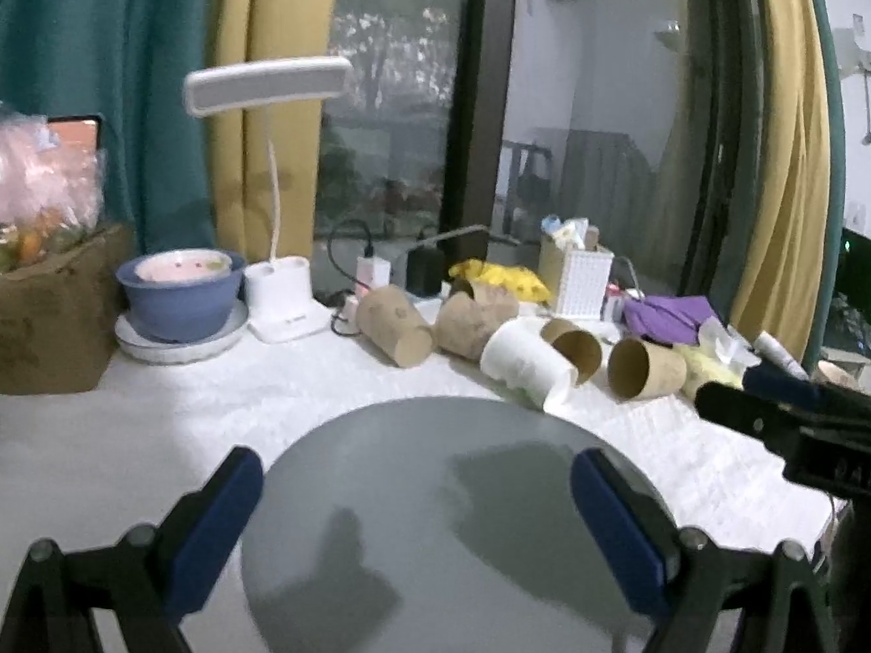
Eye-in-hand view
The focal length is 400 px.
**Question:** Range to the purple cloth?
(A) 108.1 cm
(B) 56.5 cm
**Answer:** B

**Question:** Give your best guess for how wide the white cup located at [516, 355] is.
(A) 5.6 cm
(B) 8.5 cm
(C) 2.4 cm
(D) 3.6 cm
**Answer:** A

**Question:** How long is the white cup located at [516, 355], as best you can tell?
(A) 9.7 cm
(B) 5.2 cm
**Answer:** A

